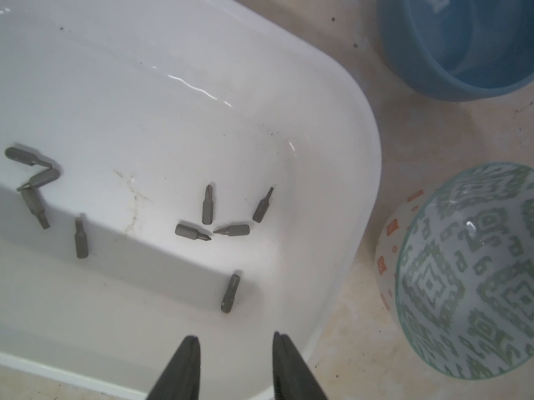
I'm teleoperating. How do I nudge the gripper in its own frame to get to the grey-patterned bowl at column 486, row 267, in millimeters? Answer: Go 175 millimeters to the right, 28 millimeters down and 73 millimeters forward.
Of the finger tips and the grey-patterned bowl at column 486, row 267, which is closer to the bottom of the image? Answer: The finger tips are nearer the bottom of the image than the grey-patterned bowl at column 486, row 267.
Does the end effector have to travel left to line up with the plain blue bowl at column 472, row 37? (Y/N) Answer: N
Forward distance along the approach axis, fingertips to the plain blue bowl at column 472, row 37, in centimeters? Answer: 14.4 centimeters more.
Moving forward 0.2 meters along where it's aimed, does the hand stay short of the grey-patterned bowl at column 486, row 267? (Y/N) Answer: N
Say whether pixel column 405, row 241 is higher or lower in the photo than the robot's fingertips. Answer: In the photo, pixel column 405, row 241 appears higher than the robot's fingertips.
